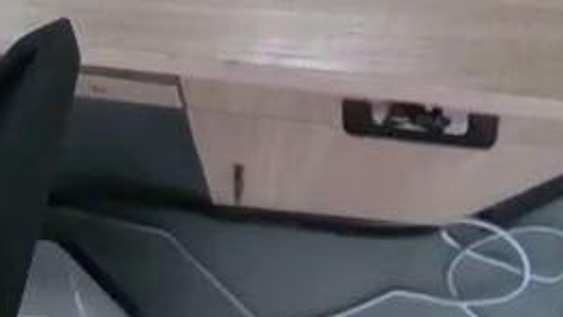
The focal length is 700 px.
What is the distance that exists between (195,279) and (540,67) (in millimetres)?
778

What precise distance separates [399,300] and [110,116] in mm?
527

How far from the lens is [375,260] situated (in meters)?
1.116

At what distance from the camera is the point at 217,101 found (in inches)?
19.72

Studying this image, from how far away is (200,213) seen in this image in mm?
1097

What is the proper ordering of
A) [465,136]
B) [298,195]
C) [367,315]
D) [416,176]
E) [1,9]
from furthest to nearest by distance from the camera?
[367,315] → [298,195] → [416,176] → [465,136] → [1,9]

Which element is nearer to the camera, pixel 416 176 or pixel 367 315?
pixel 416 176

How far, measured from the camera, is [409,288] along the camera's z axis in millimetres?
1111

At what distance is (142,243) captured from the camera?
1086 mm

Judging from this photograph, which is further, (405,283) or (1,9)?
(405,283)

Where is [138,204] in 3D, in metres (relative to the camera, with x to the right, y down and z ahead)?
(-0.214, 0.065, 1.057)

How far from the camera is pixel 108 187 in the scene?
3.466 feet

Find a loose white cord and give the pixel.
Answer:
(551, 270)

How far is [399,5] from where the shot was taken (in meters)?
0.397

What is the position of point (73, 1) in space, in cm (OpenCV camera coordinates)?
(-11.4, -8.7, 37.6)

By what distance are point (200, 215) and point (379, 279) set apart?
0.970ft

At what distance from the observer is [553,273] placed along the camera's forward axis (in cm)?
112.2

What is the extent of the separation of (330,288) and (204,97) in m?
0.670
